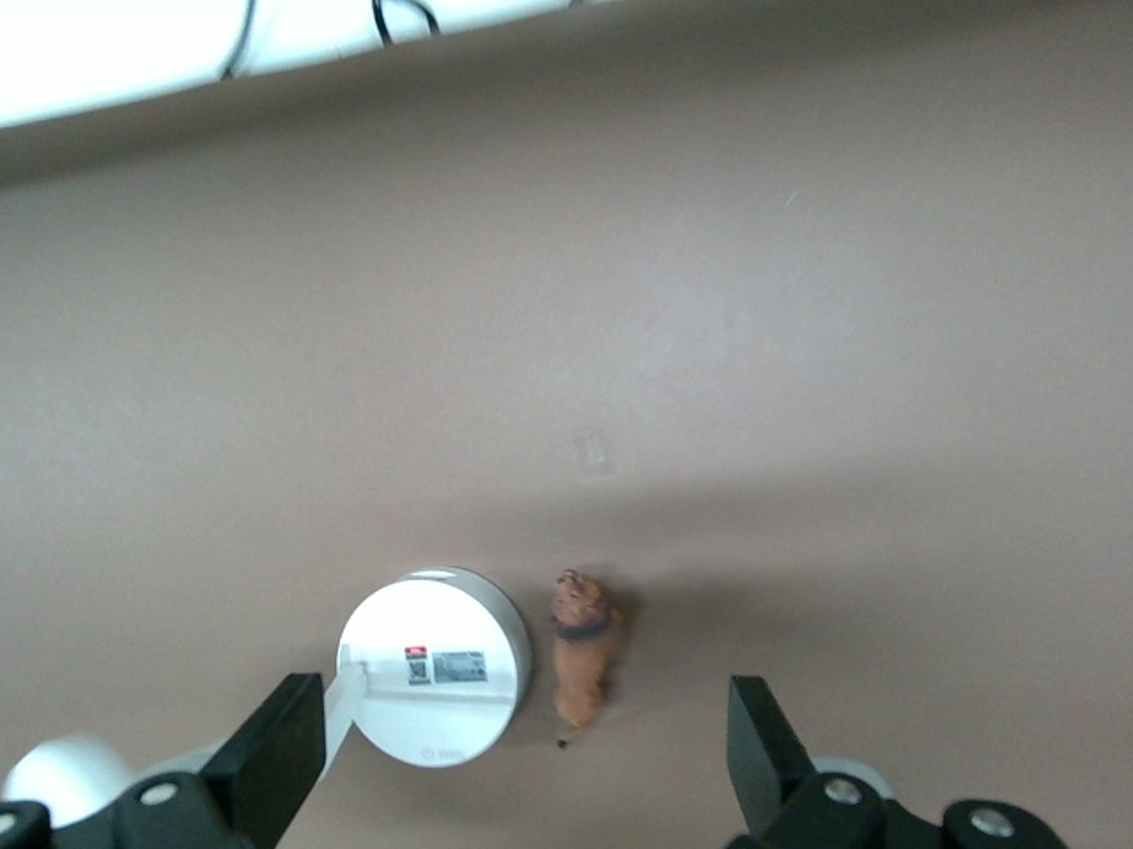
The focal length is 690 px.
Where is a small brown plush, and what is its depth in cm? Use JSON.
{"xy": [588, 623], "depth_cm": 36.8}
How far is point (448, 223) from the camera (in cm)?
44.1
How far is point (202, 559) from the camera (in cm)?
48.1
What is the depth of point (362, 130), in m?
0.448
